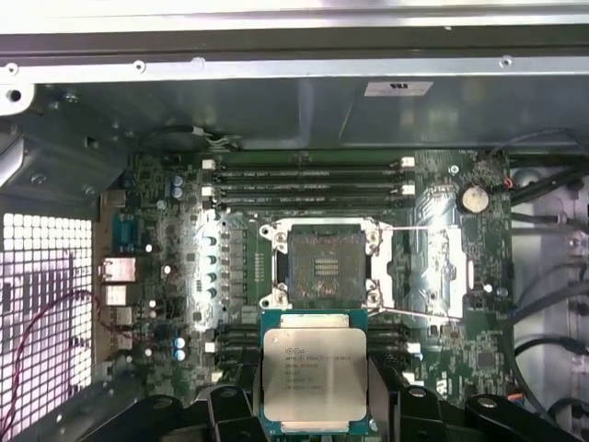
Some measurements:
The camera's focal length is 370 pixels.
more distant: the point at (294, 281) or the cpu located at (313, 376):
point at (294, 281)
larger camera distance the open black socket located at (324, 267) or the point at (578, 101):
open black socket located at (324, 267)
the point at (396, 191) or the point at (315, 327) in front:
point at (315, 327)
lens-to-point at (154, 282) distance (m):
0.29
